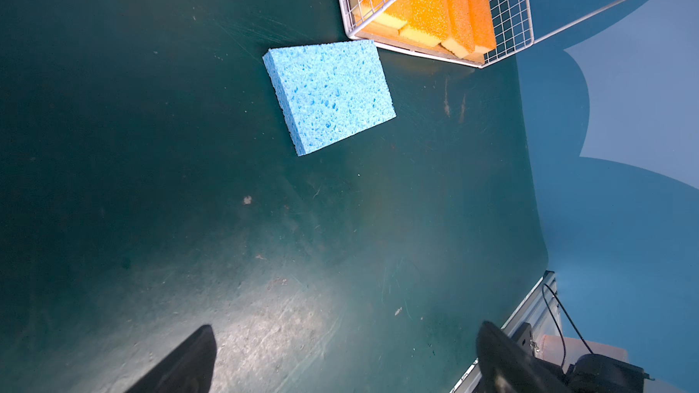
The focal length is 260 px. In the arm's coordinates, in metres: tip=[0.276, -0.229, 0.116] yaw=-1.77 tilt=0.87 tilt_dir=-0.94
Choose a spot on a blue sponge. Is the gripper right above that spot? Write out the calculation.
Blue sponge: pixel (329, 82)
Where the gripper would land: (245, 281)
Gap right in the image ≈ 0.056 m
Gap up in the image ≈ 0.142 m
Image right, in the arm's axes = (cos(yaw), sin(yaw)) = (cos(-1.77), sin(-1.77)) = (-0.198, -0.980)
Image up, in the arm's axes = (-sin(yaw), cos(yaw)) = (0.980, -0.198)
Move = gap right × image right + gap up × image up = 0.056 × (-0.198, -0.980) + 0.142 × (0.980, -0.198) = (0.128, -0.083) m
New position = tip + move = (0.276, -0.229) + (0.128, -0.083) = (0.404, -0.312) m
Length of the move = √(0.128² + (-0.083)²) = 0.153 m
Lined up (within 0.02 m)? 0.153 ≥ 0.02, so no
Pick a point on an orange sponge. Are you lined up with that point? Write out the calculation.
Orange sponge: pixel (483, 34)
Where the gripper would land: (245, 281)
Gap right in the image ≈ 0.309 m
Gap up in the image ≈ 0.283 m
Image right, in the arm's axes = (cos(yaw), sin(yaw)) = (cos(-1.77), sin(-1.77)) = (-0.198, -0.980)
Image up, in the arm's axes = (-sin(yaw), cos(yaw)) = (0.980, -0.198)
Move = gap right × image right + gap up × image up = 0.309 × (-0.198, -0.980) + 0.283 × (0.980, -0.198) = (0.216, -0.359) m
New position = tip + move = (0.276, -0.229) + (0.216, -0.359) = (0.492, -0.588) m
Length of the move = √(0.216² + (-0.359)²) = 0.419 m
Lined up (within 0.02 m)? 0.419 ≥ 0.02, so no
